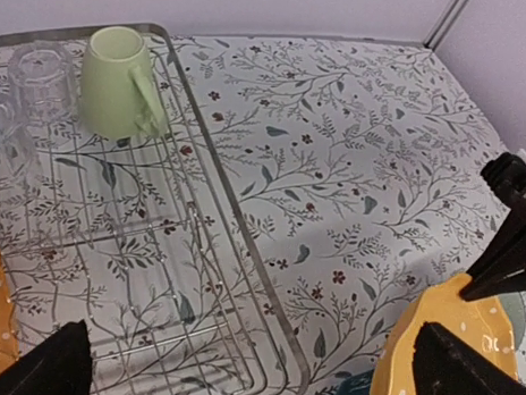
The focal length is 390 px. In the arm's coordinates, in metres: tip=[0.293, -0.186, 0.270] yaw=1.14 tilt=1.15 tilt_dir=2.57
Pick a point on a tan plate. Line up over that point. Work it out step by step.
Tan plate: at (480, 322)
Going straight down, the gripper lands at: (160, 392)
Gap right in the image ≈ 0.245 m
Gap up in the image ≈ 0.039 m
Image right, in the arm's axes = (cos(yaw), sin(yaw)) = (cos(1.14), sin(1.14)) = (0.418, 0.909)
Image up, in the arm's axes = (-sin(yaw), cos(yaw)) = (-0.909, 0.418)
Move = gap right * image right + gap up * image up = 0.245 * (0.418, 0.909) + 0.039 * (-0.909, 0.418) = (0.067, 0.239) m
New position = tip + move = (0.293, -0.186) + (0.067, 0.239) = (0.360, 0.053) m
Length of the move = sqrt(0.067^2 + 0.239^2) = 0.248 m
Lined up before moving (within 0.02 m)? 0.248 >= 0.02, so no
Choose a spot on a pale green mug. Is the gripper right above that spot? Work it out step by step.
Pale green mug: at (120, 106)
Going straight down, the gripper lands at: (160, 392)
Gap right in the image ≈ -0.080 m
Gap up in the image ≈ 0.253 m
Image right, in the arm's axes = (cos(yaw), sin(yaw)) = (cos(1.14), sin(1.14)) = (0.418, 0.909)
Image up, in the arm's axes = (-sin(yaw), cos(yaw)) = (-0.909, 0.418)
Move = gap right * image right + gap up * image up = -0.080 * (0.418, 0.909) + 0.253 * (-0.909, 0.418) = (-0.263, 0.033) m
New position = tip + move = (0.293, -0.186) + (-0.263, 0.033) = (0.030, -0.153) m
Length of the move = sqrt((-0.263)^2 + 0.033^2) = 0.265 m
Lined up (within 0.02 m)? 0.265 >= 0.02, so no
